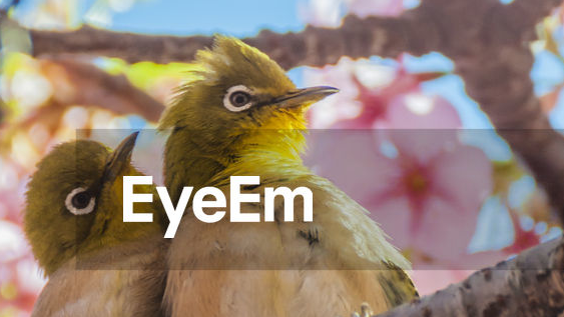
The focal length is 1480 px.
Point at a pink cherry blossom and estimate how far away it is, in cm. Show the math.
Pixel: (414, 185)
Opposite edges: (327, 135), (476, 218)
Apparent size = √((476 - 327)² + (218 - 135)²) = 171 px
Actual size ≈ 3.4 cm
Distance from the camera = focal length · actual size / apparent size = 1480 · 3.4 / 171 = 29.4 cm
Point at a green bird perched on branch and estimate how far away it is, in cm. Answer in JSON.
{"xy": [277, 308], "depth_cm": 23.1}
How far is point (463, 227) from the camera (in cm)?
29.1
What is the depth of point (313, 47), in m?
0.286
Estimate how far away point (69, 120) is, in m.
0.344
